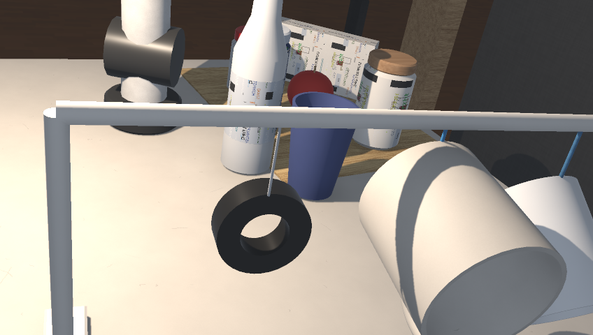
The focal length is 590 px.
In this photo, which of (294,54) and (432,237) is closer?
(432,237)

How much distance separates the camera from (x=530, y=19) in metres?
1.16

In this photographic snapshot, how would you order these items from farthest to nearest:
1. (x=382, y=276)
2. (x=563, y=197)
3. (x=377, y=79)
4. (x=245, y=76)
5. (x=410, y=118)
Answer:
(x=377, y=79), (x=245, y=76), (x=382, y=276), (x=563, y=197), (x=410, y=118)

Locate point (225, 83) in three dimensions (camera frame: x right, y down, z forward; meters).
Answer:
(-0.111, -0.132, 0.925)

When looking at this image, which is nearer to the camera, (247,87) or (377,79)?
(247,87)

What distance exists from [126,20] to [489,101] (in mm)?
852

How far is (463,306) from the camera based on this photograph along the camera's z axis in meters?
0.38

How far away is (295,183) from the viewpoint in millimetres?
659

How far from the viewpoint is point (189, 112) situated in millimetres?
308

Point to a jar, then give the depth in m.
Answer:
[384,93], 0.760 m

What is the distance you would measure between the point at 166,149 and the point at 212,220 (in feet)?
1.19

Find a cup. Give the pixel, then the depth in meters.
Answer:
(317, 149), 0.624 meters

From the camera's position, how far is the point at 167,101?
751 millimetres

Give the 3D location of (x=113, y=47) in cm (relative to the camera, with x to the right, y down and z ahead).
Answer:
(-21.4, -14.1, 69.4)

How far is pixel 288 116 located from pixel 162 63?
0.41 metres

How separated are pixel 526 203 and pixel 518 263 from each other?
0.07m

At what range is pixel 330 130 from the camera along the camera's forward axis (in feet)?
2.00

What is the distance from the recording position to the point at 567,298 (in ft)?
1.29

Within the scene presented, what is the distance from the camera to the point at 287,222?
371 millimetres
